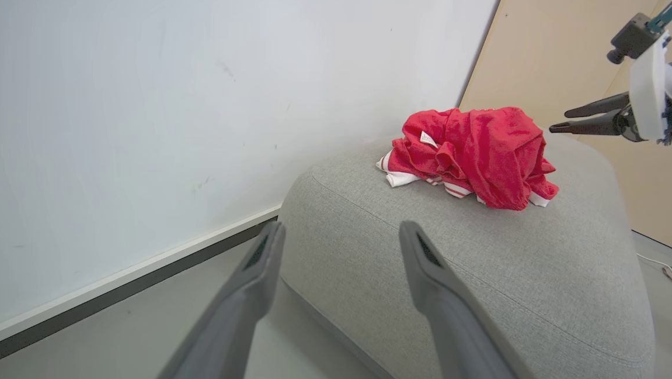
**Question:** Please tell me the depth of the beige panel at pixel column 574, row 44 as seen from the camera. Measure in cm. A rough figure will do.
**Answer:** 117 cm.

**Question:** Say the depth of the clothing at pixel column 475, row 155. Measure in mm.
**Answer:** 396 mm.

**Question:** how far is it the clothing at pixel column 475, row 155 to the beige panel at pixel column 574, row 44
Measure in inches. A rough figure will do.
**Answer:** 49 in.

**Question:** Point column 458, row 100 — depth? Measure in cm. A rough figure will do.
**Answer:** 164 cm.

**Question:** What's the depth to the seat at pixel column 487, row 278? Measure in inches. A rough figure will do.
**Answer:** 13 in.

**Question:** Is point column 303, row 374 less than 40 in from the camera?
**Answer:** Yes.

